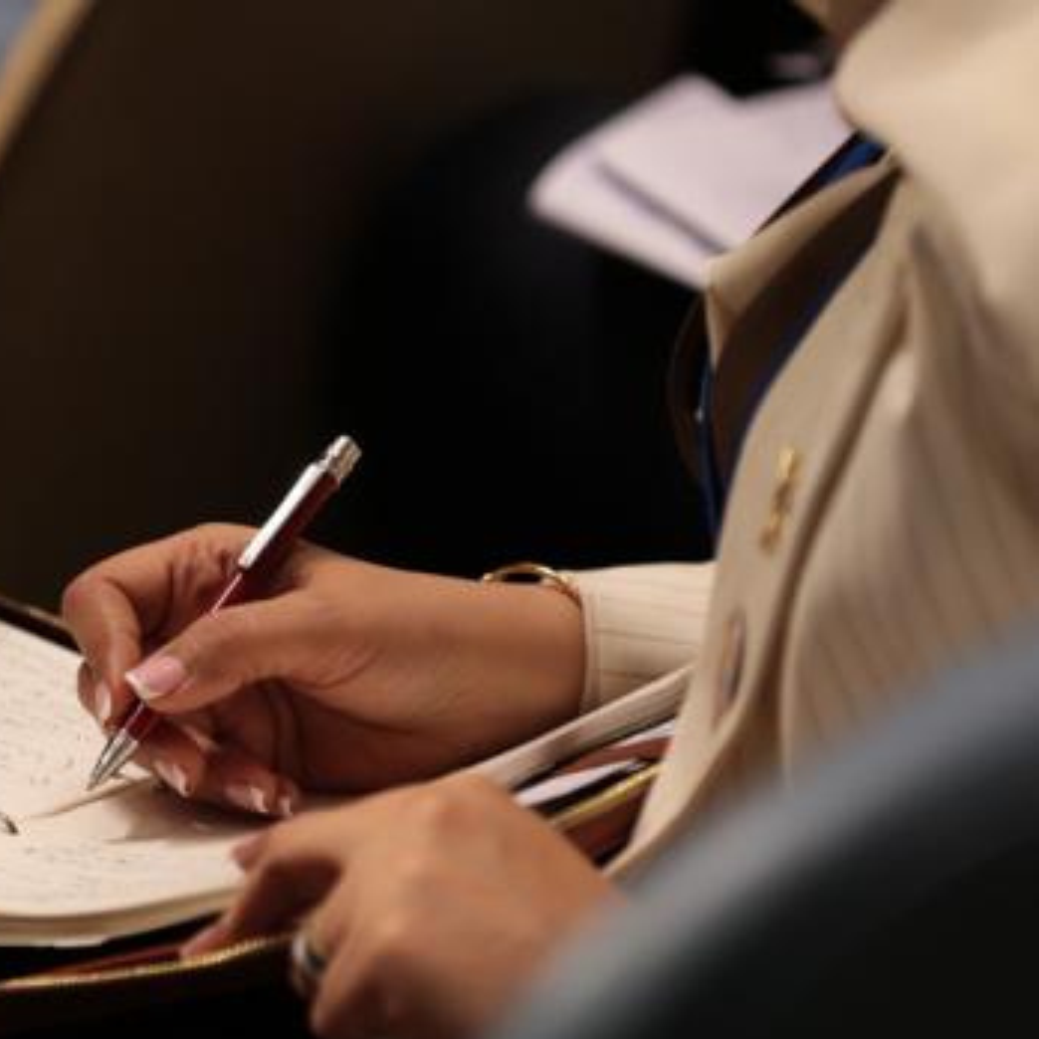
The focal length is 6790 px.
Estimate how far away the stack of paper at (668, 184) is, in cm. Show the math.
Edge pixels: (821, 80), (641, 267)
Actual size ≈ 11.0 cm
Size in the image = √((821 − 641)² + (267 − 80)²) = 260 px
Distance = focal length × actual size / size in the image = 6790 × 11.0 / 260 = 287.3 cm
